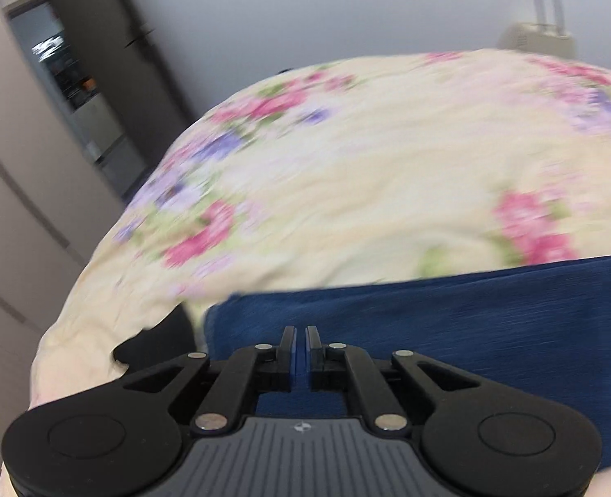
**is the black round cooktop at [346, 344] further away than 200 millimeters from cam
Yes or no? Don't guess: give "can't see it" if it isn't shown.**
can't see it

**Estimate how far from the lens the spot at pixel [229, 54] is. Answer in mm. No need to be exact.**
1734

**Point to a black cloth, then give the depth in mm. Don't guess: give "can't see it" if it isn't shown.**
[165, 347], 299 millimeters

